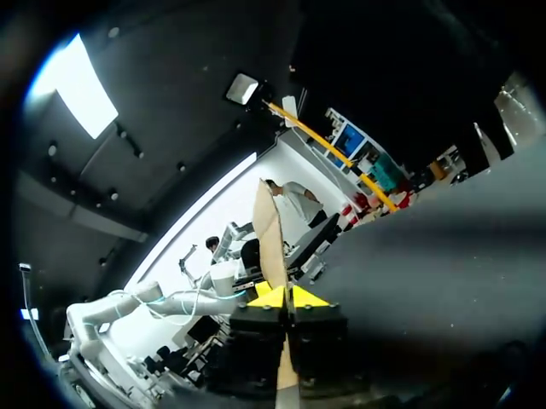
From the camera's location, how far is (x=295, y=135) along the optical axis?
3.552 meters

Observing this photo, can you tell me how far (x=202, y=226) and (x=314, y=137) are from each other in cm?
282.5

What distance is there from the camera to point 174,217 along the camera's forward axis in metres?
3.083

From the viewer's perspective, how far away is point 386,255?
1.098 ft

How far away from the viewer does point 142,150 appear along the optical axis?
1.846m

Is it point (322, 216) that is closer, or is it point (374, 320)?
point (374, 320)

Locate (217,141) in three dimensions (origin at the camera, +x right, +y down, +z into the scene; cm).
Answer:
(-133.6, -151.8, 307.6)

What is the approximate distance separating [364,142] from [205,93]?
101.04 inches

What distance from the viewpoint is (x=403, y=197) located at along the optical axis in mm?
2011

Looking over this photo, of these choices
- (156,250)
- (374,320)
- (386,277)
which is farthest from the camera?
(156,250)

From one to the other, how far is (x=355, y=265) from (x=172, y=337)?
397.7cm

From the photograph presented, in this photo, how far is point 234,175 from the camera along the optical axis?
319.9 cm

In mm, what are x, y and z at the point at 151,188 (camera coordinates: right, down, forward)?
(-2408, -538, 2516)

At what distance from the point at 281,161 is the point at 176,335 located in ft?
14.085

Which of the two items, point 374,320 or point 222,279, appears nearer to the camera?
point 374,320

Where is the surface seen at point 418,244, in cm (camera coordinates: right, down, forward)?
(24.1, 4.8, 25.7)

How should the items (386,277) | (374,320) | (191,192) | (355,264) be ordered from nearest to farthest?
(374,320) → (386,277) → (355,264) → (191,192)

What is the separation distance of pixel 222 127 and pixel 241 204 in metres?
1.561

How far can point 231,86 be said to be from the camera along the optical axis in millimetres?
922

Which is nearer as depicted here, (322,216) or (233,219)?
(322,216)

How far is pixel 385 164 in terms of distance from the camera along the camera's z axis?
2.173 meters

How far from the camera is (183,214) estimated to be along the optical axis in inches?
108.89

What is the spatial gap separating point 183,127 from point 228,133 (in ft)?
3.510
